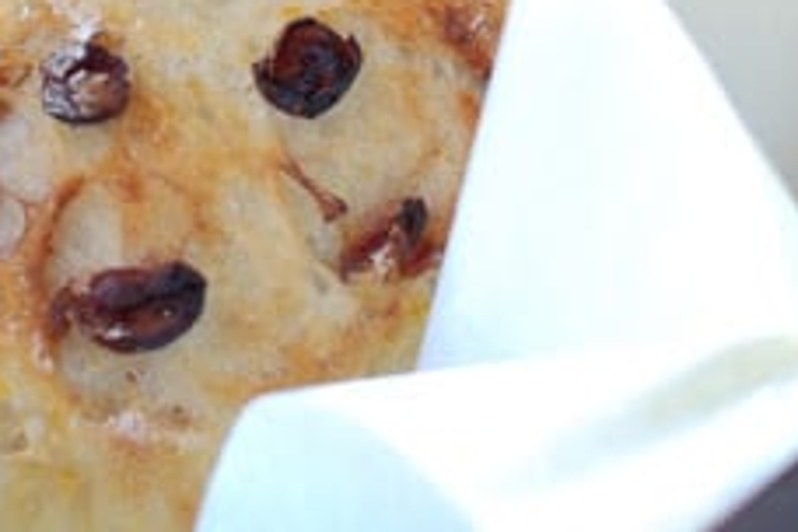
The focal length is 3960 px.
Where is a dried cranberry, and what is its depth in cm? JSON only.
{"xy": [134, 306], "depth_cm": 40.9}
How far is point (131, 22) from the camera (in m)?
0.424
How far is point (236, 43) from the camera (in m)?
0.423
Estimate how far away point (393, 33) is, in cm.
42.4
